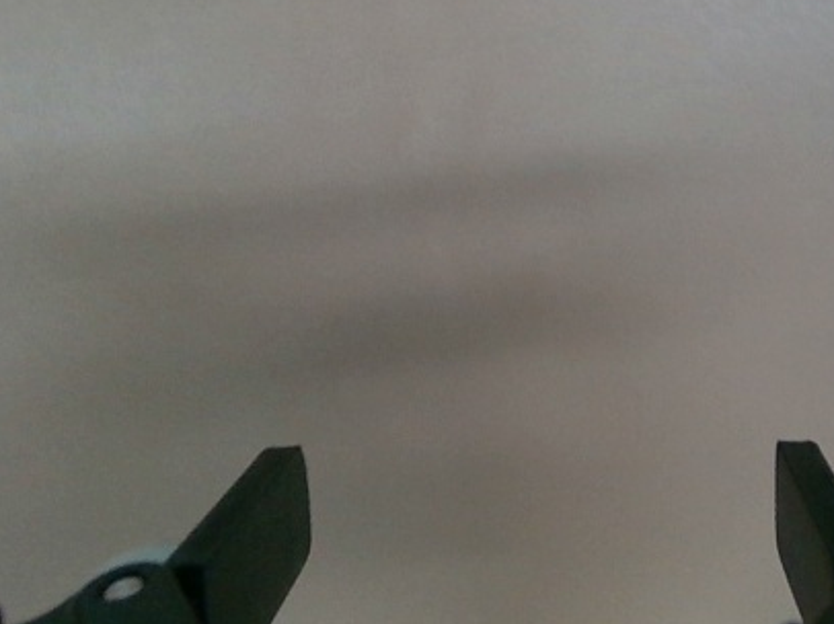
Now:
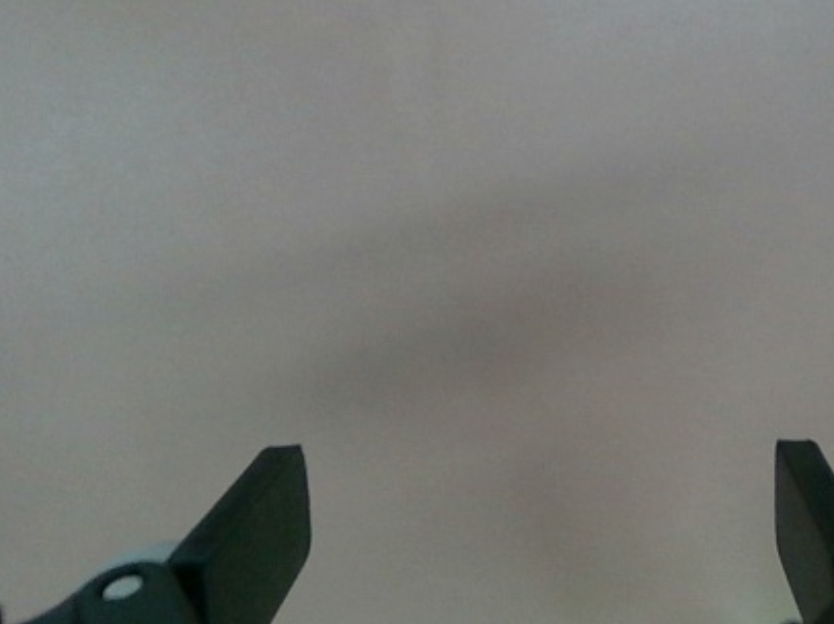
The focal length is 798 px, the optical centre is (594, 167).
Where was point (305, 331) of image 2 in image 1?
[271, 406]
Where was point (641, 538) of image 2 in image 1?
out of view
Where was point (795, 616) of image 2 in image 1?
on the gripper
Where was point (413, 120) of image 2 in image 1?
[430, 179]
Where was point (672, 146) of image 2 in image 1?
[729, 249]
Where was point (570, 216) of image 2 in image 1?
[598, 314]
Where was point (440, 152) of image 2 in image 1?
[457, 221]
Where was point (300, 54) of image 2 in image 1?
[308, 86]
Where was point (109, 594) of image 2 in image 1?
on the gripper
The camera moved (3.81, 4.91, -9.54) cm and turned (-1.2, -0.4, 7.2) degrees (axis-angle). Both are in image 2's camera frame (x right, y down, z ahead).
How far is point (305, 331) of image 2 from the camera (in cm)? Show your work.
In image 1: (271, 406)
Lens distortion: small
With the camera's turn undone = (271, 406) rotated by (1.2, 0.4, -7.2) degrees = (311, 425)
Shift in y = 425 - 331 = 94 px
Pixels from centre = 425 - 167 = 258 px
Depth = (focal length * move down - pixels from centre * move ahead) / shift = (798 * 4.91 - 258 * (-9.54)) / 94 = (3918.18 - (-2461.32)) / 94 = 6379.5 / 94 = 67.9 cm
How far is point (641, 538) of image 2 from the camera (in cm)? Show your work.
In image 1: out of view, so can't triangulate
Depth ≈ 68.2 cm
